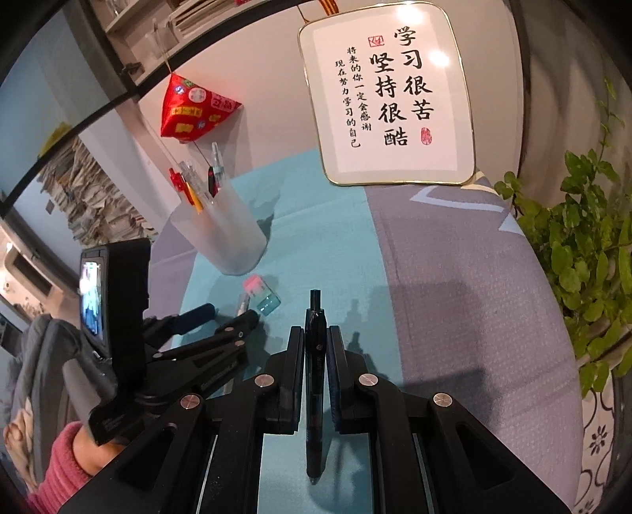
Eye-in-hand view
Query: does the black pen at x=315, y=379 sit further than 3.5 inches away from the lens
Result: yes
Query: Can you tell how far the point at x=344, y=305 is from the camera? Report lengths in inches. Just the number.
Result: 8
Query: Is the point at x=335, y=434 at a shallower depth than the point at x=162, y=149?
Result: yes
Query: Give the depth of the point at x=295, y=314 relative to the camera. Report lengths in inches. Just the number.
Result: 9
